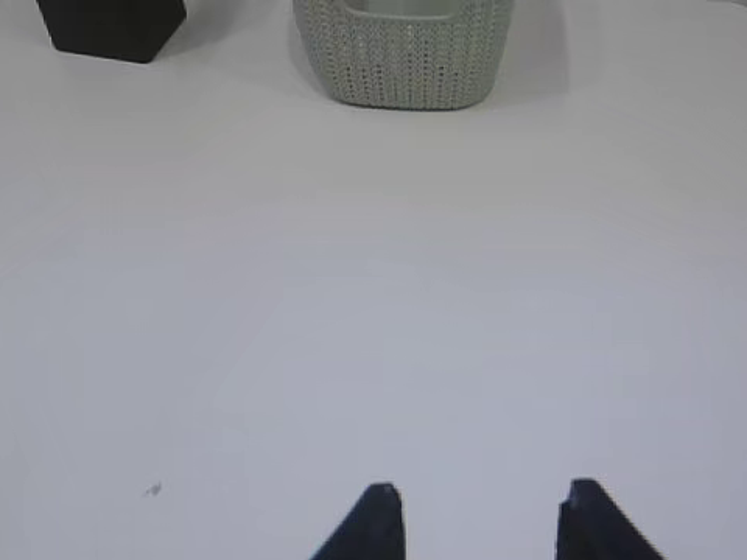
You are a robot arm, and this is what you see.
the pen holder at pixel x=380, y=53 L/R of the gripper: left
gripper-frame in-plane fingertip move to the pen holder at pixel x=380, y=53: 0.06 meters to the left, then 0.04 meters up
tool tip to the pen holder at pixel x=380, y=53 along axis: 0.44 meters
